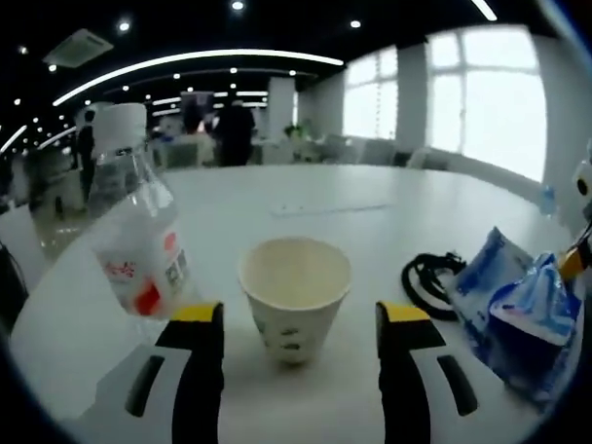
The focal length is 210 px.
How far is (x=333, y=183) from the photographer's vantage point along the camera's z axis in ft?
2.127

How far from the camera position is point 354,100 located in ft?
12.132

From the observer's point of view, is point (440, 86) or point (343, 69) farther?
point (343, 69)

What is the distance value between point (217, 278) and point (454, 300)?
261mm

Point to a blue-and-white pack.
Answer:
[513, 311]

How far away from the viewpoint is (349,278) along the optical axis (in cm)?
11.6

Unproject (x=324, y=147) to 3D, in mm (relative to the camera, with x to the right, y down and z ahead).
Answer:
(434, -1127, 2977)

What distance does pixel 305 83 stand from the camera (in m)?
5.055

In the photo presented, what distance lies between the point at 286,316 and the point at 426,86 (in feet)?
10.668

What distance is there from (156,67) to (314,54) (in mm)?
3624

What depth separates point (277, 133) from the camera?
529.1 centimetres

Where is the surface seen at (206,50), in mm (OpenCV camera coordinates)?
(-1708, -3227, 2617)

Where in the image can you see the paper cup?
(293, 298)

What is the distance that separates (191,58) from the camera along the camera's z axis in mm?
3058

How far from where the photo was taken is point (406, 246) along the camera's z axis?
0.973ft

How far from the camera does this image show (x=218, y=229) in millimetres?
336

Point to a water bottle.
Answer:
(140, 228)

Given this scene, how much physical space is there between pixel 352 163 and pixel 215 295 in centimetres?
268.2

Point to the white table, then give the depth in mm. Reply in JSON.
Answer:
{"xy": [300, 198], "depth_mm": 499}

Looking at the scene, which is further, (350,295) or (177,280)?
(350,295)

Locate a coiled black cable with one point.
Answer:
[428, 280]
